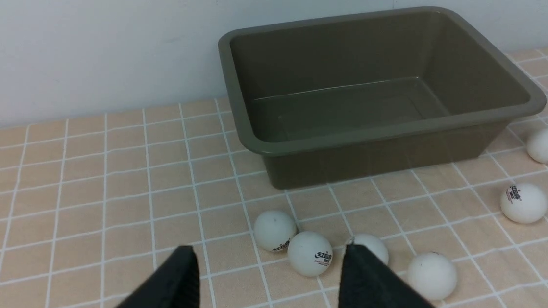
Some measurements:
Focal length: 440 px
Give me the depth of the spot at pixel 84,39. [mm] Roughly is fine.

Roughly 517 millimetres from the viewpoint.

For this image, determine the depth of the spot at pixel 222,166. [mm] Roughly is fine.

Its depth is about 506 millimetres.

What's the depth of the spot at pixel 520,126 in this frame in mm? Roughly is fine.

550 millimetres or so.

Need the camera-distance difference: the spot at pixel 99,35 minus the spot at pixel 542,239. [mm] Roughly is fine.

The spot at pixel 99,35 is 88 millimetres farther back.

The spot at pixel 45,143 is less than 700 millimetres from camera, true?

Yes

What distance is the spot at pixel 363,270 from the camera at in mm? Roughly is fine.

I'd say 99 millimetres.

